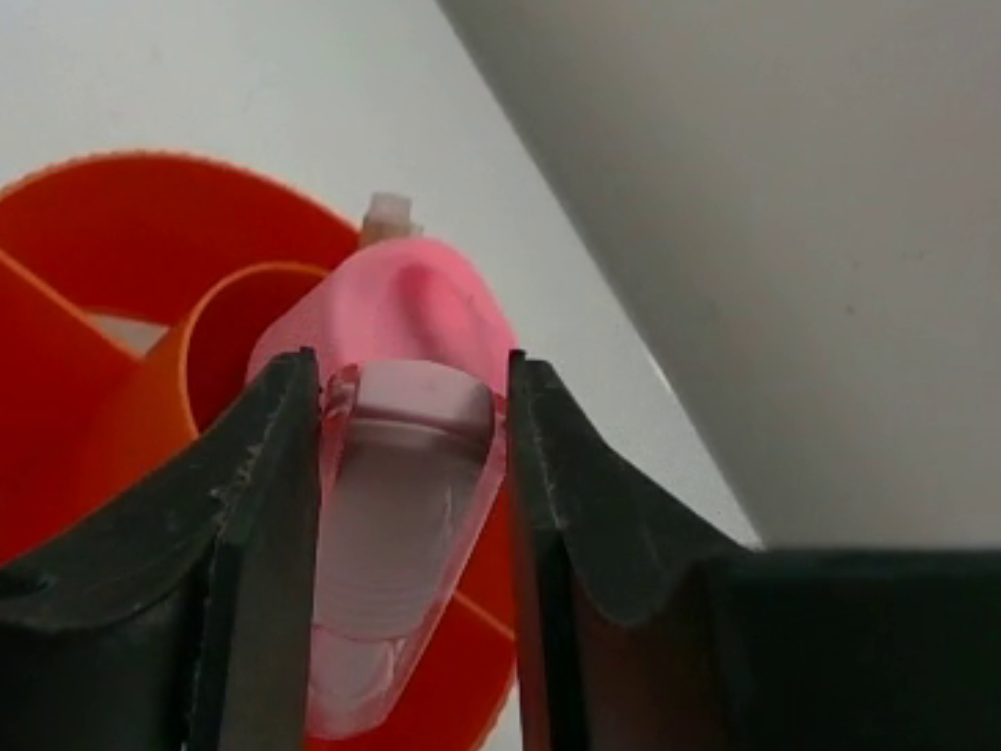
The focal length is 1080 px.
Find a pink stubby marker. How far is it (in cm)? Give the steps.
Location: (408, 331)
Edge pixels: (363, 252), (429, 637)
Span in the image = √((429 − 363)² + (637 − 252)²) = 391 px
Real span ≈ 6.3 cm
Distance from the camera = focal length × real span / span in the image = 1080 × 6.3 / 391 = 17.4 cm
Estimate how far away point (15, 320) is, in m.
0.210
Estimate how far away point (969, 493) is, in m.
0.498
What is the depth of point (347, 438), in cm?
14.9
